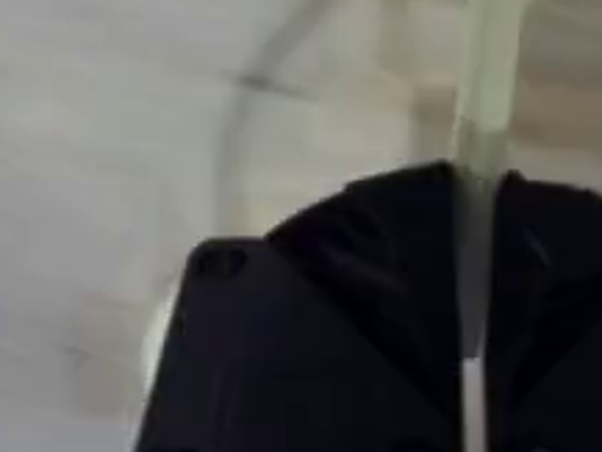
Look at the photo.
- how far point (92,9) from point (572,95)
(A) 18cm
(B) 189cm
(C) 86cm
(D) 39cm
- (A) 18cm
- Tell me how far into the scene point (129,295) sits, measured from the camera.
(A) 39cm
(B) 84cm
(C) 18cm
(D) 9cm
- (A) 39cm
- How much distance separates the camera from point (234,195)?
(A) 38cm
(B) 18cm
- (A) 38cm
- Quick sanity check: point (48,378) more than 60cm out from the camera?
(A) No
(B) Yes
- (A) No
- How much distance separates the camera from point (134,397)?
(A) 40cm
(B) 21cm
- (A) 40cm
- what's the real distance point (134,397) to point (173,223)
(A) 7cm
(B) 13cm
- (A) 7cm
